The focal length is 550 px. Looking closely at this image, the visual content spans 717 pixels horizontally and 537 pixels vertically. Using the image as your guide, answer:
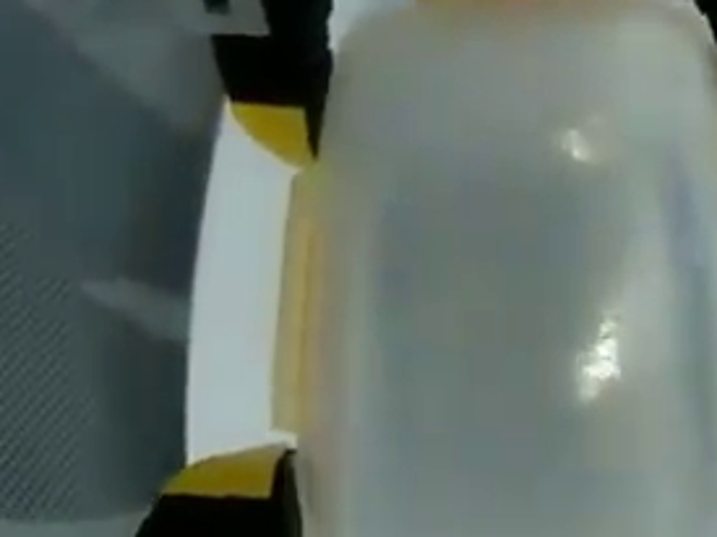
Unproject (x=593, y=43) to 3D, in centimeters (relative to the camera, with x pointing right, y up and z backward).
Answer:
(6.1, 6.1, -13.0)

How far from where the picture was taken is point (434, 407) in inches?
5.06

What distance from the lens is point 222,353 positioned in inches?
8.81

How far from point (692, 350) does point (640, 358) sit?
0.01 m

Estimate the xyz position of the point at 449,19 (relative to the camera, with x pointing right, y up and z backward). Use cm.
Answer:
(2.3, 7.1, -14.5)

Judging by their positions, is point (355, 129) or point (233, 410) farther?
point (233, 410)

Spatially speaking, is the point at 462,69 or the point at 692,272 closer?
the point at 692,272

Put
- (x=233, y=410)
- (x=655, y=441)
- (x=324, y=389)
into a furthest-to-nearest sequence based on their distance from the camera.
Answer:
(x=233, y=410)
(x=324, y=389)
(x=655, y=441)

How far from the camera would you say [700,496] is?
0.10 meters

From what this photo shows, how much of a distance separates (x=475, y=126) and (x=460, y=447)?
0.08 meters

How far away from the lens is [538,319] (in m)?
0.12

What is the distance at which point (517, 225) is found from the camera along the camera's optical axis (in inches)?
5.07

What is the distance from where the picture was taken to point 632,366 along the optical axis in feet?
0.38

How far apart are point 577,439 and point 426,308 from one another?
4.7cm

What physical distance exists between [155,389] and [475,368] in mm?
159

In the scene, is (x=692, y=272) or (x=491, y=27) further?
(x=491, y=27)

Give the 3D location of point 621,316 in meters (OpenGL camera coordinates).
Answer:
(0.061, -0.013, -0.118)

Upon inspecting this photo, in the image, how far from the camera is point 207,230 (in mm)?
242

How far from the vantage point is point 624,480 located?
11.2cm

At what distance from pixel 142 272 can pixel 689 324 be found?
0.22m

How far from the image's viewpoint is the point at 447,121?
0.453 feet

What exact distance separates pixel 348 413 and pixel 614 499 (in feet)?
0.21

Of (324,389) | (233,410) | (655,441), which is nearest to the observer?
(655,441)
